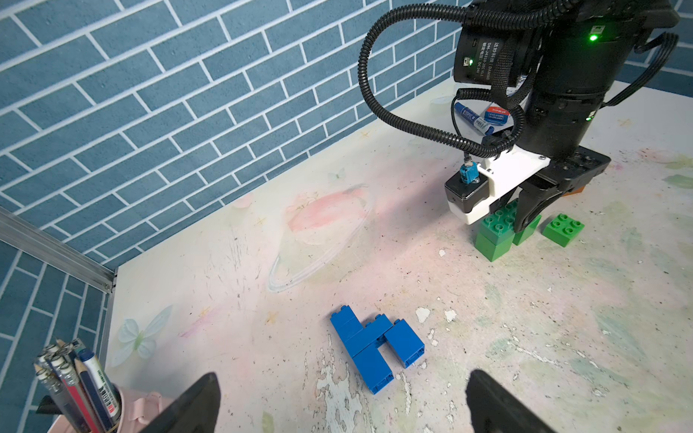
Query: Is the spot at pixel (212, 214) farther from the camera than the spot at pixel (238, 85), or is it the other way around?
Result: the spot at pixel (212, 214)
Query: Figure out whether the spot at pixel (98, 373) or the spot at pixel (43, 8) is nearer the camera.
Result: the spot at pixel (98, 373)
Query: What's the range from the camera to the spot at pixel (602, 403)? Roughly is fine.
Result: roughly 25 centimetres
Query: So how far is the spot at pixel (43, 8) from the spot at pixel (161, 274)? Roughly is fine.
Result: roughly 41 centimetres
